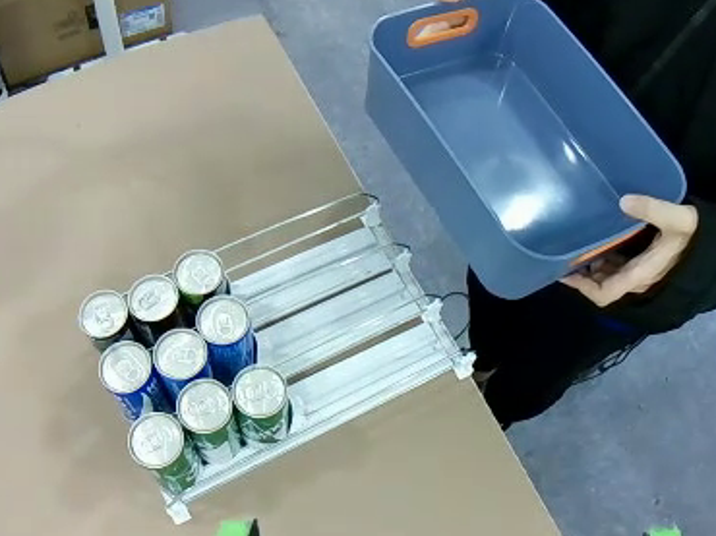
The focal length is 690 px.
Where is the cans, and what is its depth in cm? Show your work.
Position in the image: (179, 374)
Endpoints: (159, 379), (204, 342)
Size in pixels = sqrt((204 - 159)**2 + (379 - 342)**2) = 58 px
Physical size ~ 5.5 cm
Distance = focal length * physical size / size in pixels = 690 * 5.5 / 58 = 65.4 cm
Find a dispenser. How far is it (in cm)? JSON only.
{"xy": [339, 302], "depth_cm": 81.9}
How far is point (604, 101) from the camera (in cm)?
62.8
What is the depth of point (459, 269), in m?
1.911
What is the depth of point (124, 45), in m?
1.925
